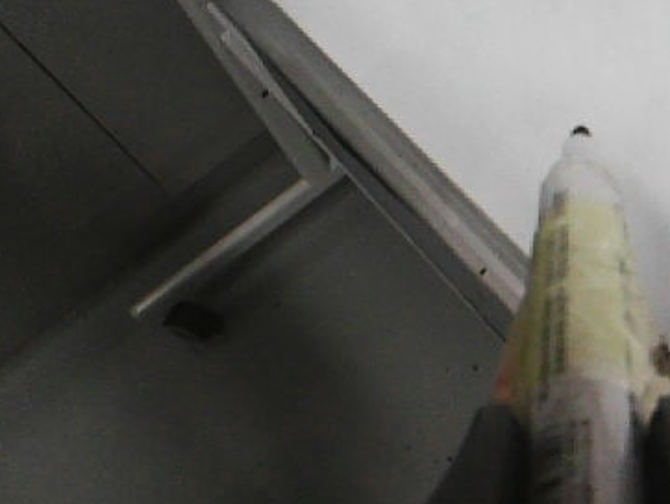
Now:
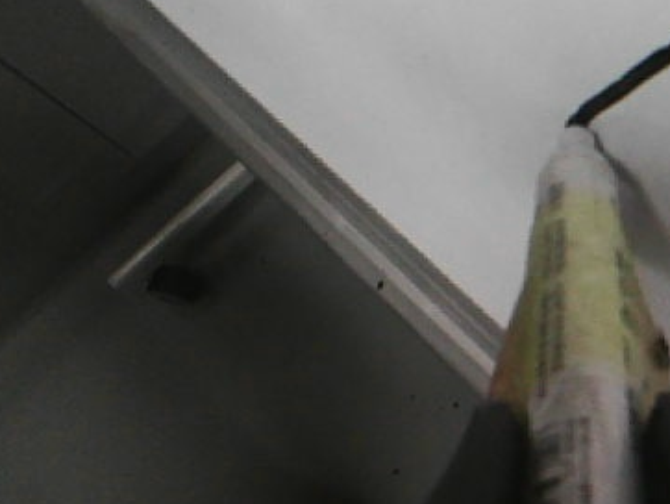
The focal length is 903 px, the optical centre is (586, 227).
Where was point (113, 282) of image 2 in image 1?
[135, 312]
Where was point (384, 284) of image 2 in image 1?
[484, 268]
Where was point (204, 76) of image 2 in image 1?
[351, 102]
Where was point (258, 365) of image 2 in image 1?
[261, 406]
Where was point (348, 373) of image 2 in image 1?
[348, 420]
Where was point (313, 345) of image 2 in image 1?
[317, 390]
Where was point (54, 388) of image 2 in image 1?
[60, 413]
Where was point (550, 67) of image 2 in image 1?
[641, 105]
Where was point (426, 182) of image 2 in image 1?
[530, 189]
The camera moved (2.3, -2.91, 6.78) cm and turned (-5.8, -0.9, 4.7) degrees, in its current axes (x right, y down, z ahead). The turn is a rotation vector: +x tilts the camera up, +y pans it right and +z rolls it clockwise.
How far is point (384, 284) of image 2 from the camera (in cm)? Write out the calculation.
In image 1: (484, 268)
Lens distortion: small
Corrected for the turn = (484, 268) rotated by (5.8, 0.9, -4.7) degrees = (498, 184)
Shift in x = 498 - 384 = 114 px
Pixels from centre = 498 - 586 = -88 px
Depth = (focal length * move right - pixels from centre * move ahead) / shift = (903 * 2.3 - (-88) * 6.78) / 114 = (2076.9 - (-596.64)) / 114 = 2673.54 / 114 = 23.5 cm
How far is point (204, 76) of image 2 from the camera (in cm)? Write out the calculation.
In image 1: (351, 102)
Lens distortion: small
Corrected for the turn = (351, 102) rotated by (5.8, 0.9, -4.7) degrees = (349, 28)
Shift in x = 349 - 204 = 145 px
Pixels from centre = 349 - 586 = -237 px
Depth = (focal length * move right - pixels from centre * move ahead) / shift = (903 * 2.3 - (-237) * 6.78) / 145 = (2076.9 - (-1606.86)) / 145 = 3683.76 / 145 = 25.4 cm
